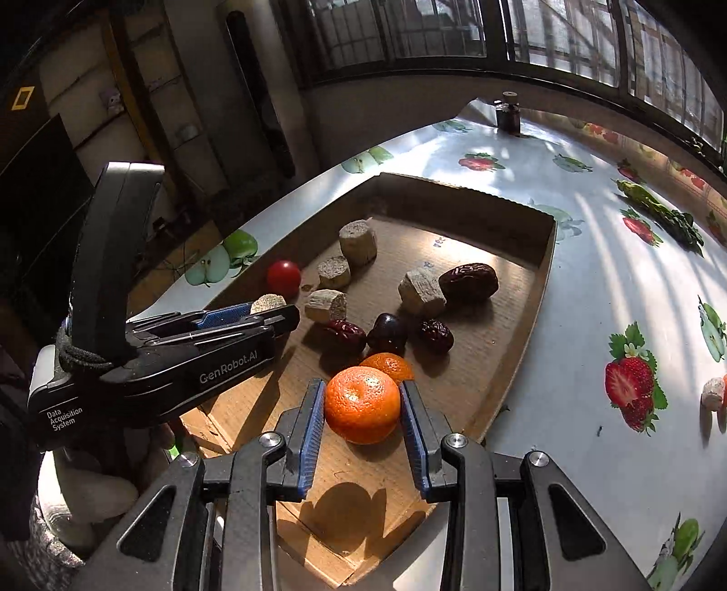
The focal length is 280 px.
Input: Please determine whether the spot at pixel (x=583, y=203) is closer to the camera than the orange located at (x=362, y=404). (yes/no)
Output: No
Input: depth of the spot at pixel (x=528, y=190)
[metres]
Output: It's 0.290 metres away.
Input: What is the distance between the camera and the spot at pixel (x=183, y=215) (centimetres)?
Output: The camera is 148.3 centimetres from the spot at pixel (x=183, y=215).
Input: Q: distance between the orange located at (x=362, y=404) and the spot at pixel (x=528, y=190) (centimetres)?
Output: My estimate is 34.9 centimetres.
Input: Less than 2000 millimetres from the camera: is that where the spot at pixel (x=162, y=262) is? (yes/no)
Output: Yes
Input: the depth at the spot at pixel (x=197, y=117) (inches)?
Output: It's roughly 48.3 inches from the lens.
